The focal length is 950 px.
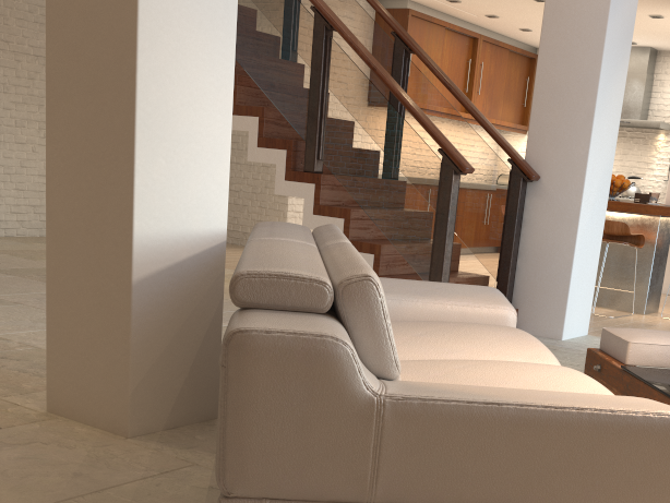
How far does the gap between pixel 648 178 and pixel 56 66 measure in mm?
10772

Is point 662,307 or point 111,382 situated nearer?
point 111,382

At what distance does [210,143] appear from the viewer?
3492 millimetres

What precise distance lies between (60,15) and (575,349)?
3.79 metres

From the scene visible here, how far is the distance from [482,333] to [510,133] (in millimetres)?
10990

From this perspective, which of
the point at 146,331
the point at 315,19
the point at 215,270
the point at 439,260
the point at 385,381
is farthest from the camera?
the point at 315,19

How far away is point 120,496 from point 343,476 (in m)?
0.98

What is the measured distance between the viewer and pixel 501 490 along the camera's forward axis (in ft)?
6.72

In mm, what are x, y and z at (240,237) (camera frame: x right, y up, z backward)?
(-1055, 137, -11027)

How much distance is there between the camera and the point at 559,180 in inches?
248

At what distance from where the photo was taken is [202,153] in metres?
3.47

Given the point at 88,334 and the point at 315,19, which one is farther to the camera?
the point at 315,19

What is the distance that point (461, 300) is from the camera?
13.2ft

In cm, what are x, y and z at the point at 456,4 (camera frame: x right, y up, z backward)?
(137, 268, -1120)

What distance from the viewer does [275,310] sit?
7.39ft

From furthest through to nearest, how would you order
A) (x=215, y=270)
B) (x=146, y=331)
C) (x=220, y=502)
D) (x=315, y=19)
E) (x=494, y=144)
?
(x=494, y=144), (x=315, y=19), (x=215, y=270), (x=146, y=331), (x=220, y=502)

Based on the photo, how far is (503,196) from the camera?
6.49 m

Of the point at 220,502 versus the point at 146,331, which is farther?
the point at 146,331

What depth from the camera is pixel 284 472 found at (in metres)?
2.02

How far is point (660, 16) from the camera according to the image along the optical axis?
10436 mm

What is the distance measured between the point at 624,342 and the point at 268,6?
3.59 m

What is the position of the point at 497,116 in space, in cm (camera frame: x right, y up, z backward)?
(218, 178, -1323)

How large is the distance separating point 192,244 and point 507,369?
1248 mm
